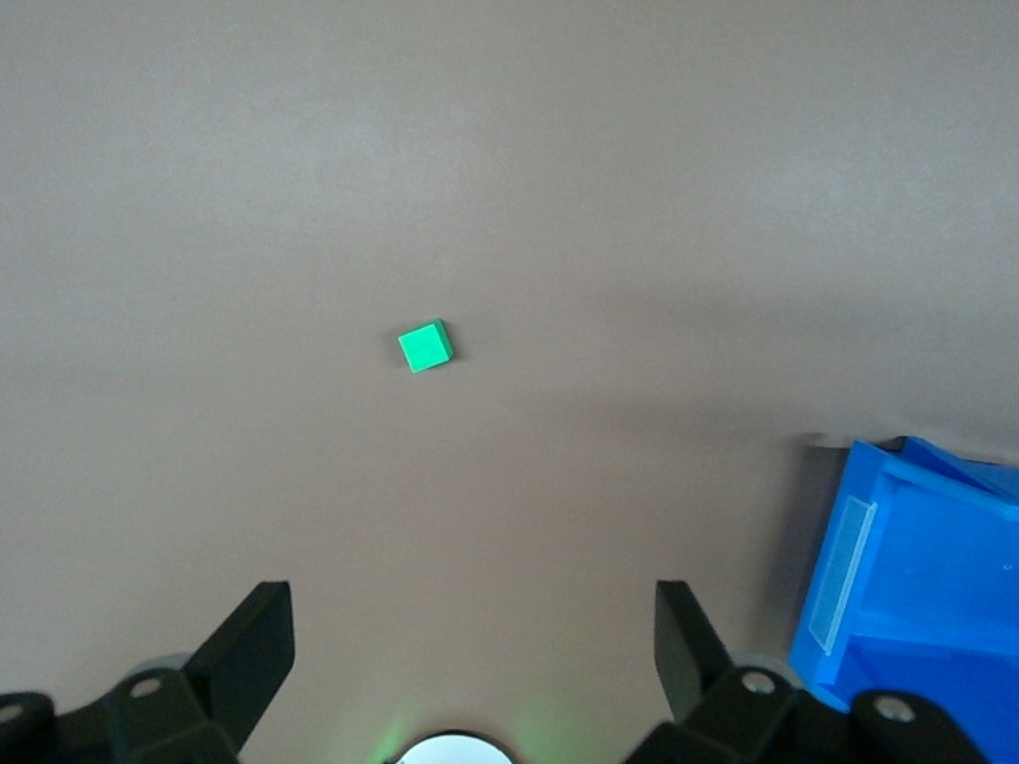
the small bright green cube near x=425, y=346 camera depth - 0.538 metres
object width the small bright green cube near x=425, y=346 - 0.040 metres
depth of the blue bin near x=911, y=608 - 0.617 metres
